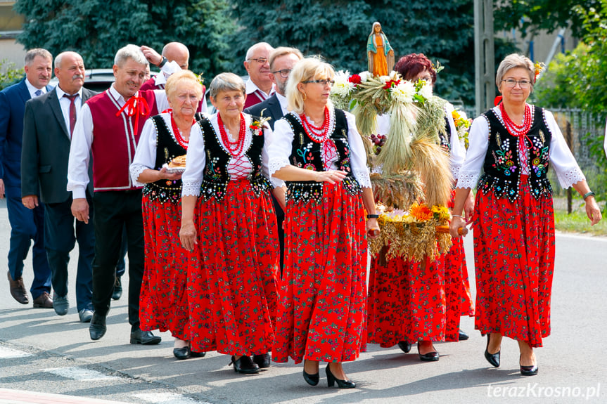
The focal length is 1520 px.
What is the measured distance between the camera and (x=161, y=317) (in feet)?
37.7

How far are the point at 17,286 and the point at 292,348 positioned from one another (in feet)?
18.9

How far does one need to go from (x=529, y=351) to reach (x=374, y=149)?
1896 millimetres

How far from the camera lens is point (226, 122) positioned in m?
10.4

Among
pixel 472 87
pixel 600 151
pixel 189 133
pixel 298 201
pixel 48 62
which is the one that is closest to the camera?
pixel 298 201

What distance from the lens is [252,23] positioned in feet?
130

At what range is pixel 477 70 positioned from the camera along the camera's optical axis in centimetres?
2951

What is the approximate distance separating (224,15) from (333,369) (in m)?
35.5

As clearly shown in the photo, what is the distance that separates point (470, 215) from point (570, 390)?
6.58ft

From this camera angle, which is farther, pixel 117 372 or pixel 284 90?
pixel 284 90

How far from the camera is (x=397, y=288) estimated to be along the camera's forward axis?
36.5ft

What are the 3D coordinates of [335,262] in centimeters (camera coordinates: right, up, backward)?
(20, -38, -950)

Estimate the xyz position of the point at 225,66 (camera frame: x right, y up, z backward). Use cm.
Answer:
(-214, 372, -4173)

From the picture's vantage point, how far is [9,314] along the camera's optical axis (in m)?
13.9

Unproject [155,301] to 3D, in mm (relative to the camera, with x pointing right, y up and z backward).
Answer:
(-1111, -746, -11463)

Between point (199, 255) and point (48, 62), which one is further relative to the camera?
point (48, 62)

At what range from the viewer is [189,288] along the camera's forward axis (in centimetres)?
1057

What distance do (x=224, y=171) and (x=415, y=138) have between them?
4.80 feet

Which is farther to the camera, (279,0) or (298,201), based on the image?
(279,0)

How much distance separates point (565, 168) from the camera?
33.3 feet

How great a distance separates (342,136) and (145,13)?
33.5 metres

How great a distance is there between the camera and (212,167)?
10334 mm

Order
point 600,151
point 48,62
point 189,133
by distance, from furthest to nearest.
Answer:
point 600,151 > point 48,62 > point 189,133
